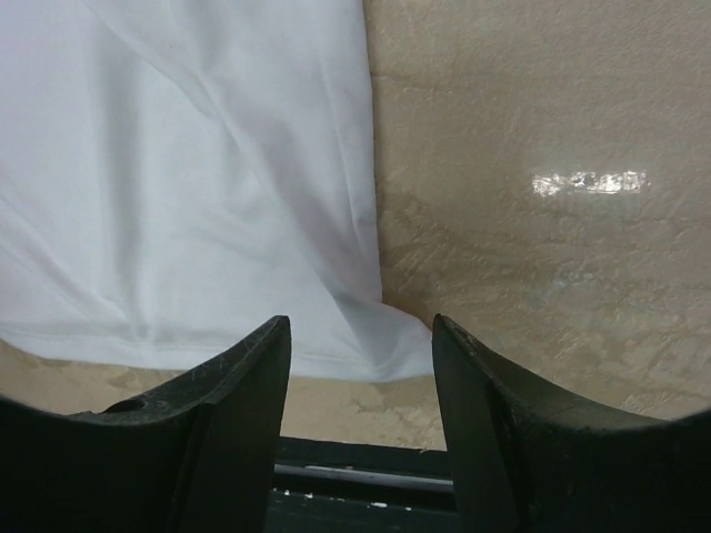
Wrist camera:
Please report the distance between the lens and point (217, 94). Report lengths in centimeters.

15.9

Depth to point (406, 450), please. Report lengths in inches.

8.8

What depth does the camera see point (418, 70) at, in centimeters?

14.5

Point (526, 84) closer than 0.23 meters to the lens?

yes

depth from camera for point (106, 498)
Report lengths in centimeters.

4.9

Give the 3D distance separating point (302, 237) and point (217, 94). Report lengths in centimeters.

6.1

